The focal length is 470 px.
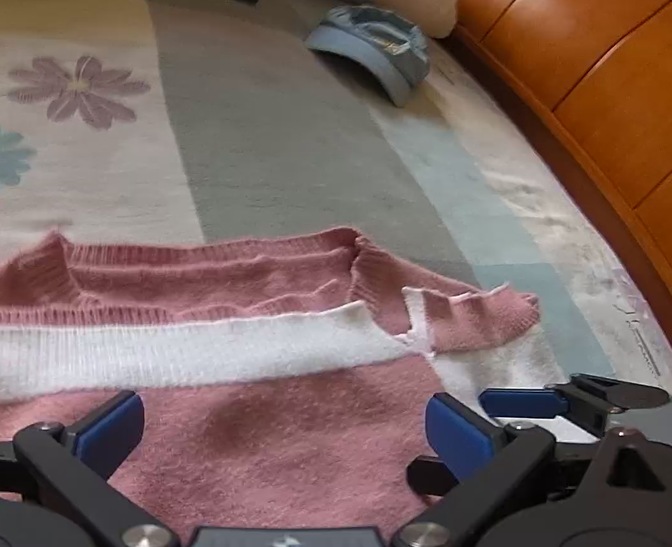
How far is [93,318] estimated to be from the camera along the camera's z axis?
0.597 feet

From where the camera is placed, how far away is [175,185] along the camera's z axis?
10.98 inches

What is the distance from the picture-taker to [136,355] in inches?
6.87

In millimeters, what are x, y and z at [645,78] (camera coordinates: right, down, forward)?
(589, -363, 691)

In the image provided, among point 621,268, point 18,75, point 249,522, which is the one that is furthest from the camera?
point 621,268

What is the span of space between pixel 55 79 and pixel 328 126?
246 mm

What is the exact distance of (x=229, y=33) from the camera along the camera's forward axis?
1.509 ft

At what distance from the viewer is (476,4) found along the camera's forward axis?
37.89 inches

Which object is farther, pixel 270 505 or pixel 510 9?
pixel 510 9

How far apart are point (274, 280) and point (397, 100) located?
39.6cm

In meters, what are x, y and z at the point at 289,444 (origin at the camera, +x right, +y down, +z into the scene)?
(-0.018, 0.072, 0.189)

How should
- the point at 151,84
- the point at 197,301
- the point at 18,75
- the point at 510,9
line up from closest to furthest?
the point at 197,301
the point at 18,75
the point at 151,84
the point at 510,9

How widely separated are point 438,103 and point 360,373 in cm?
54.9

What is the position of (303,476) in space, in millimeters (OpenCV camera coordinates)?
(-12, 84, 183)

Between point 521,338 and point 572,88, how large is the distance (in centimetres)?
69.7

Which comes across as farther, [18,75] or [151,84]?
[151,84]

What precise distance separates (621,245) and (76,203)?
0.809 metres

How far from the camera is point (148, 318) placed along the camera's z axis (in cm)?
19.9

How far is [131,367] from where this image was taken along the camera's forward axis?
16.9 centimetres

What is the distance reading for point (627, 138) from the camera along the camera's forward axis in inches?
28.31

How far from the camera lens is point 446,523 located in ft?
0.215

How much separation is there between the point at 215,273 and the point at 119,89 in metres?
0.183
